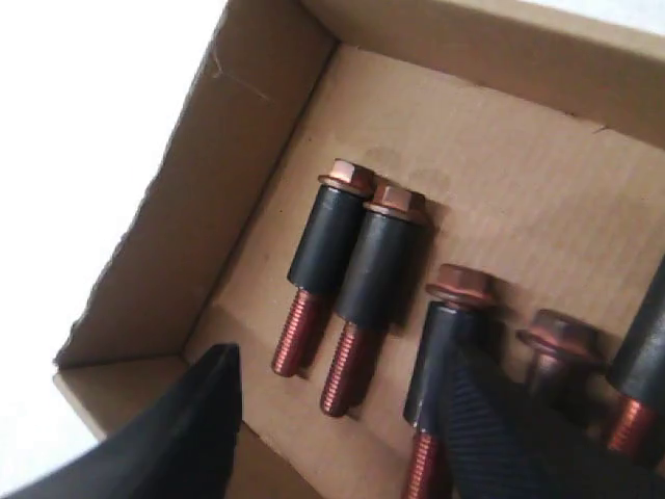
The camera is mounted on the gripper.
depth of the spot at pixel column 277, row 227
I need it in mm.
Looks like 194 mm.

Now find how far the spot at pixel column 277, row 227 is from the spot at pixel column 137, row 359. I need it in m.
It's about 0.070 m.

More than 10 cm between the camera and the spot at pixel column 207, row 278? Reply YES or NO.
YES

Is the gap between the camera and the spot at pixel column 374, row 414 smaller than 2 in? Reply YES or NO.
NO

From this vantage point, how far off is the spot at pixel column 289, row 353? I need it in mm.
168 mm from the camera.

